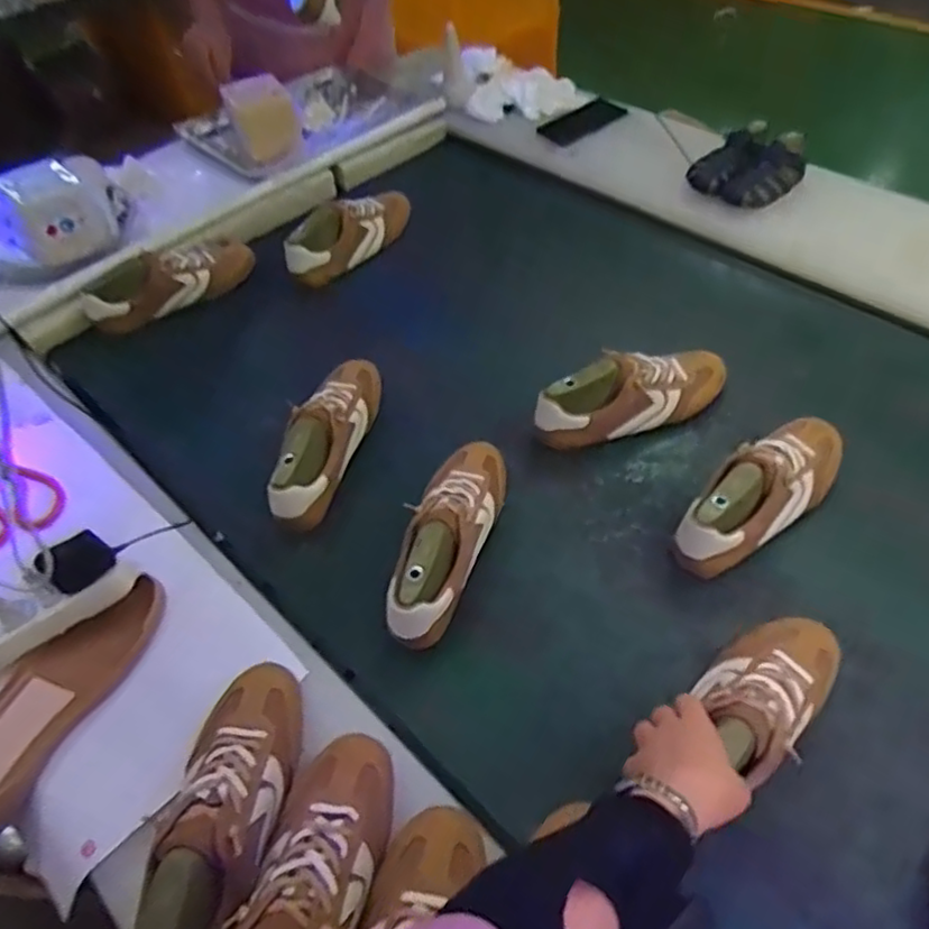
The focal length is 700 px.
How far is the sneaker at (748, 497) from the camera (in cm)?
75.9
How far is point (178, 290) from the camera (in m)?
1.035
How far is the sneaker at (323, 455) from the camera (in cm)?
85.5
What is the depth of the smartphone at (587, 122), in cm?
132.6
